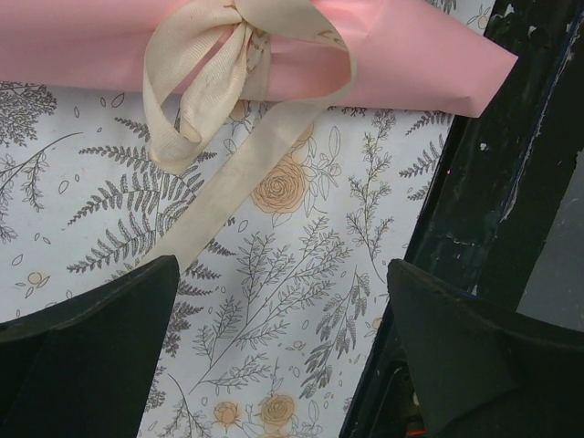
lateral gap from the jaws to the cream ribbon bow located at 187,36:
Left 3.7 centimetres
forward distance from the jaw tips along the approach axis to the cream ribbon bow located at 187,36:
6.2 centimetres
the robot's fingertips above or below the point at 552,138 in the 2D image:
Below
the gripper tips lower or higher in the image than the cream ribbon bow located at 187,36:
Lower
